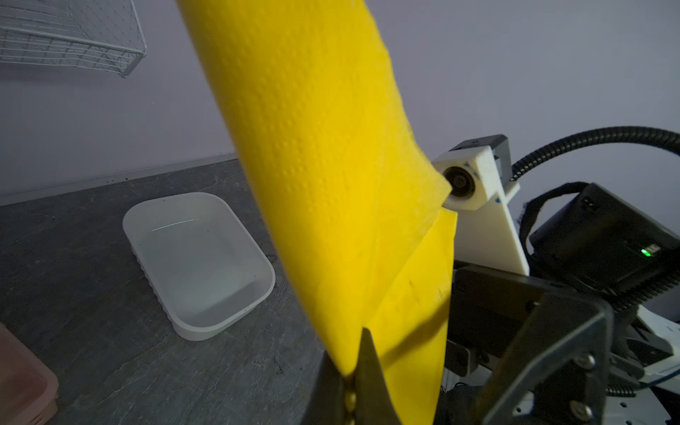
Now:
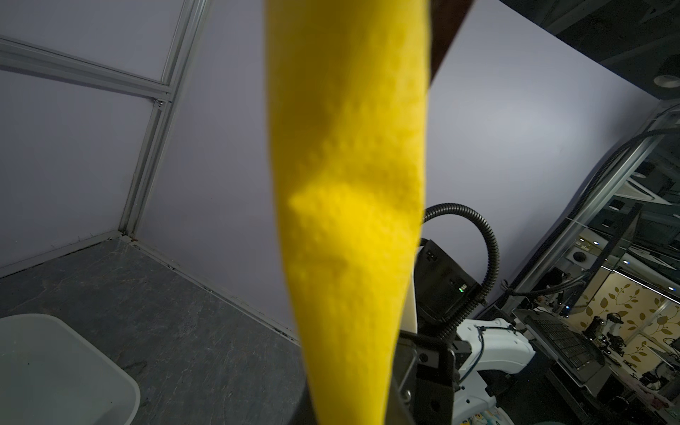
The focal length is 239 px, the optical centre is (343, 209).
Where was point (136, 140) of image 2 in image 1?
hidden
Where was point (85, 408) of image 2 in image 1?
[239, 273]
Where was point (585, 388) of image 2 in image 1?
out of view
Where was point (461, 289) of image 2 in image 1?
moved
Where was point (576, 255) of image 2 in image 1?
out of view
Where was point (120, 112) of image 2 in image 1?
hidden
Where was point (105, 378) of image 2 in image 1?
[252, 256]
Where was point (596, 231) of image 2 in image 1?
out of view
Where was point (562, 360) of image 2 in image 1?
out of view
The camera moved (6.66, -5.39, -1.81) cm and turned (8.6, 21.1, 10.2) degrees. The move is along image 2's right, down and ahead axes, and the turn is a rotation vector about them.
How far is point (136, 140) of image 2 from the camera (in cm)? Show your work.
Same point in image 1: hidden, so can't triangulate
Estimated depth ≈ 60.0 cm
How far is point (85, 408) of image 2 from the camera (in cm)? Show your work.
Same point in image 1: (239, 273)
Lens distortion: small, but non-square pixels can throw off triangulation
Estimated depth ≈ 36.2 cm
